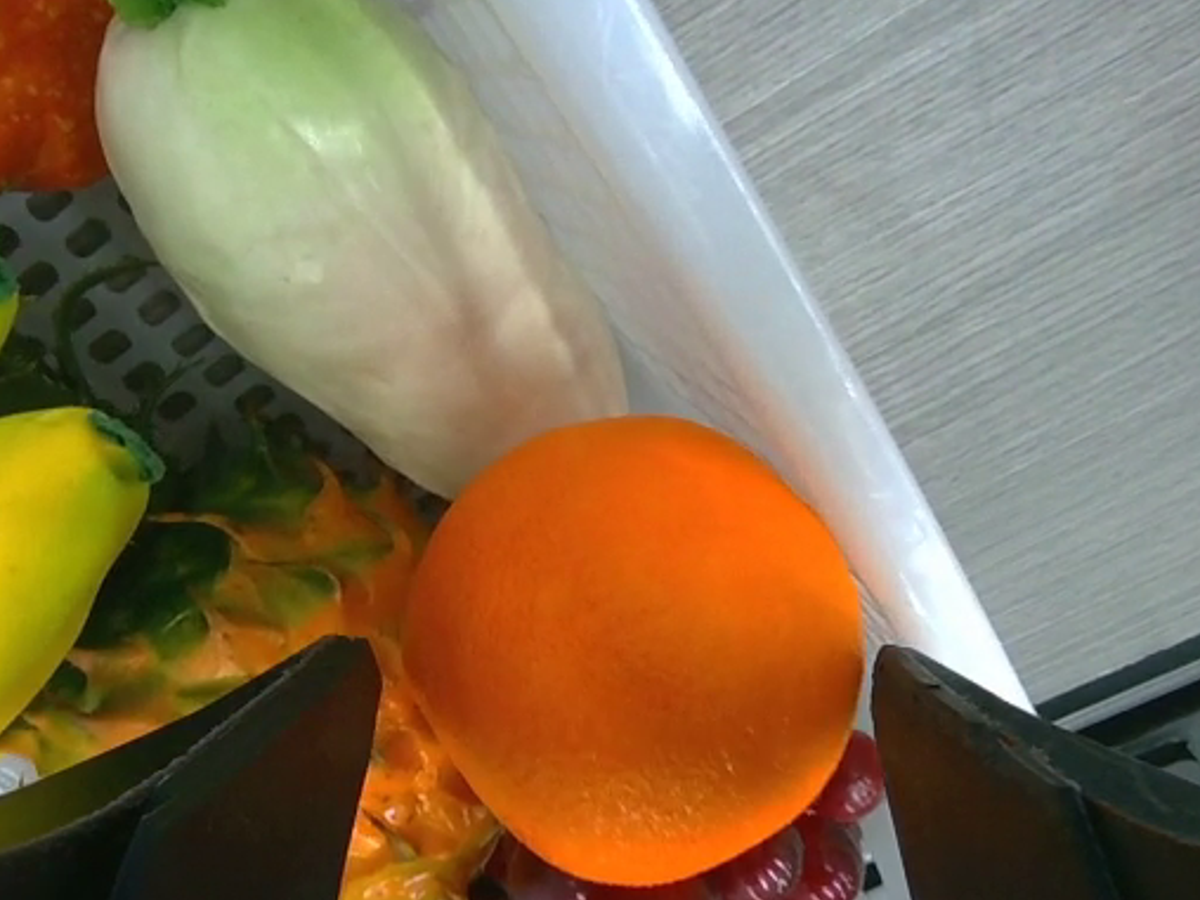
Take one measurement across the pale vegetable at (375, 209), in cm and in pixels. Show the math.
Physical size ≈ 4.9 cm
Edge pixels: (201, 313), (497, 137)
Apparent size = √((497 − 201)² + (313 − 137)²) = 344 px
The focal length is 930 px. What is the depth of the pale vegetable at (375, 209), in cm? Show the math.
Depth = focal length × physical size ÷ apparent size = 930 × 4.9 ÷ 344 = 13.2 cm
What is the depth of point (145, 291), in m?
0.188
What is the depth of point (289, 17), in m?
0.112
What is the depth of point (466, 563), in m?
0.138
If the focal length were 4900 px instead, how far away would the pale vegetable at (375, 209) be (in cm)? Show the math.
Depth = focal length × physical size ÷ apparent size = 4900 × 4.9 ÷ 344 = 69.8 cm
